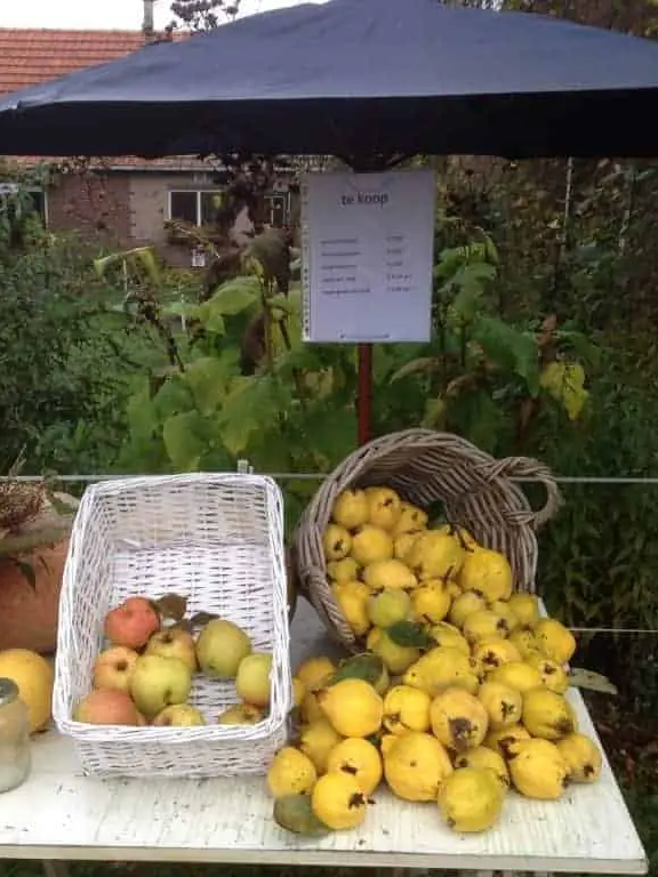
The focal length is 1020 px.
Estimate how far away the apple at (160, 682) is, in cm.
141.8
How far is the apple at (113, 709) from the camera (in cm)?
135.3
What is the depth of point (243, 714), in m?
1.39
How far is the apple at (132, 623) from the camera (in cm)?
153.3
